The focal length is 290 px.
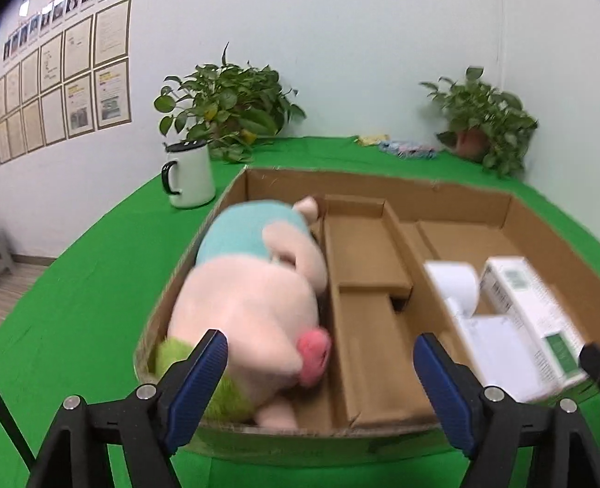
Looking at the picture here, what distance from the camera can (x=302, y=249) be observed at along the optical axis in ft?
0.600

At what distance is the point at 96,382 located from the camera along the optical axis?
173 millimetres

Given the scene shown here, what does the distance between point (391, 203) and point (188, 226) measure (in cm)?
30.2

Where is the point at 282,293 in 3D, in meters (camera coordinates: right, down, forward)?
(-0.009, 0.026, 0.149)

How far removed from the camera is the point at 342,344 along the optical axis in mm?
143

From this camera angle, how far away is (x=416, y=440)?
0.108 metres

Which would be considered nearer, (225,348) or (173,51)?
(225,348)

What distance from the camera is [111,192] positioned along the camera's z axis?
1205 mm

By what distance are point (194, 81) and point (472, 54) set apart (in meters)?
1.036

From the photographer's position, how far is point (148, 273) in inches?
12.01

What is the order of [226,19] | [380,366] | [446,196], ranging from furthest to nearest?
[226,19], [446,196], [380,366]

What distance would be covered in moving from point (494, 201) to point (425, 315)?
1.020 feet

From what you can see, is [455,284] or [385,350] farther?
[455,284]

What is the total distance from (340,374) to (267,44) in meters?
1.097

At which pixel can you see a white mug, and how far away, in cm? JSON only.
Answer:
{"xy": [187, 176], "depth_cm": 43.4}

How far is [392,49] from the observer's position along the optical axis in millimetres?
822

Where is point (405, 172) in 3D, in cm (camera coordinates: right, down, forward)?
(26.2, -18.1, 66.5)

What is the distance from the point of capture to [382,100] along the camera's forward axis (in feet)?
3.061
